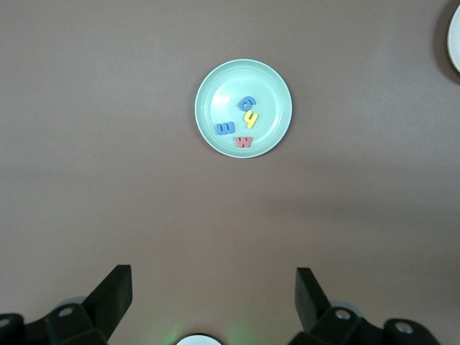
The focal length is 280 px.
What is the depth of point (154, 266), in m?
0.682
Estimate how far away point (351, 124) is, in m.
0.592
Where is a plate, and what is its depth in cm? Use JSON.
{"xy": [243, 103], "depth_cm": 58.4}
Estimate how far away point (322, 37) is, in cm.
56.0
